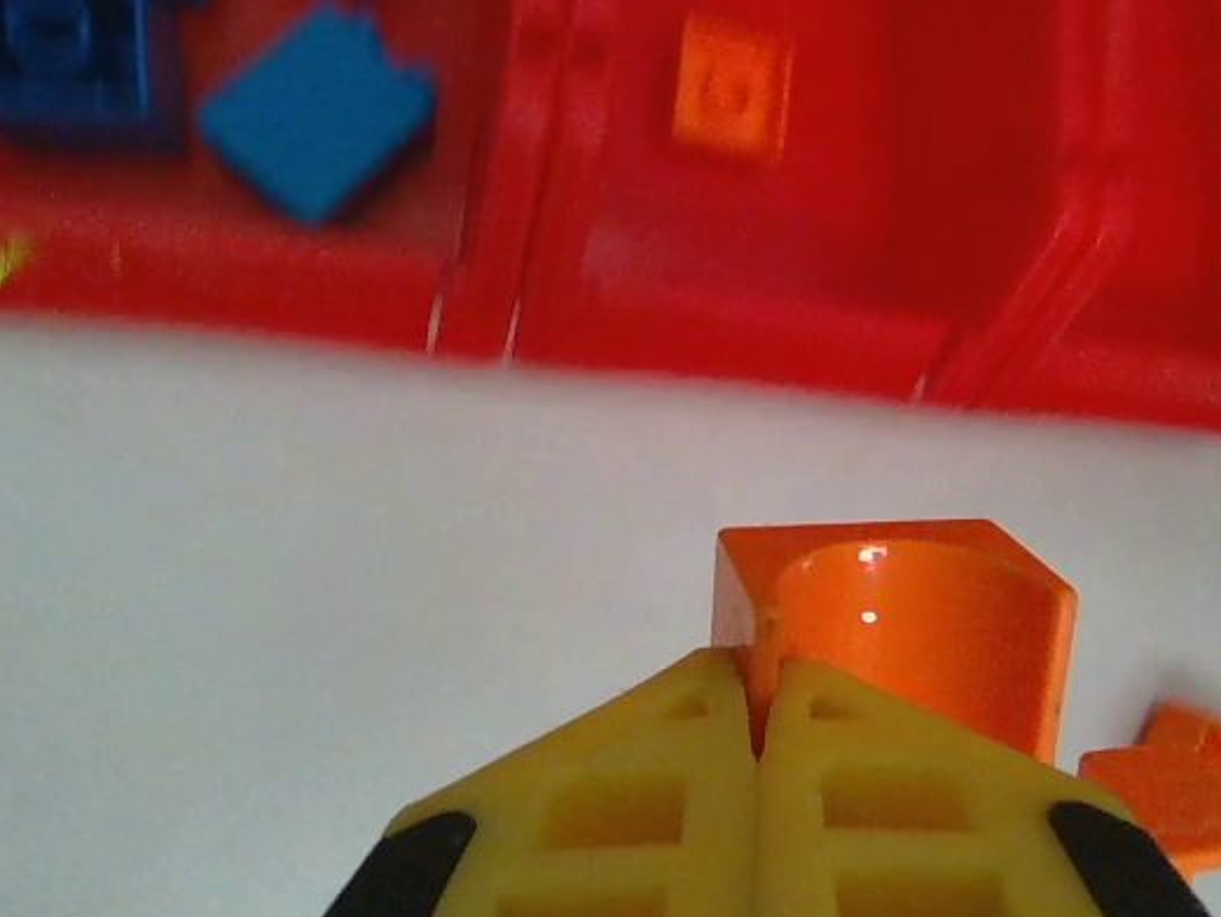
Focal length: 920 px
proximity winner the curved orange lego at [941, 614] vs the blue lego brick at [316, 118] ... The curved orange lego.
